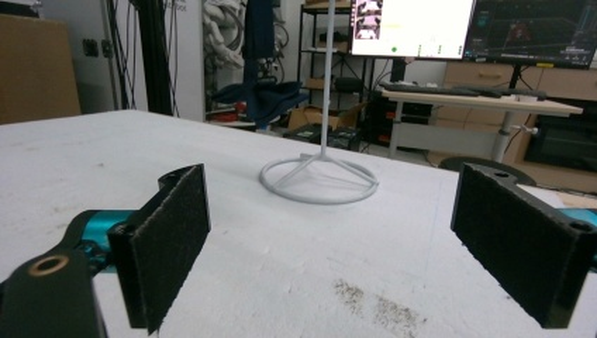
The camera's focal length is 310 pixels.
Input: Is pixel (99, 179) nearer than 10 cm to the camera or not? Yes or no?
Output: no
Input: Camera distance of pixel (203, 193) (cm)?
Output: 9.5 cm
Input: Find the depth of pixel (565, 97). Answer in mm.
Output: 1839 mm
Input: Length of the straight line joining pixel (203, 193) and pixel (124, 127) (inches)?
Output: 21.0 in
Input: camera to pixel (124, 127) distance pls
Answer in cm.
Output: 54.2 cm
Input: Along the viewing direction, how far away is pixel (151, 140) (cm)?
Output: 47.5 cm
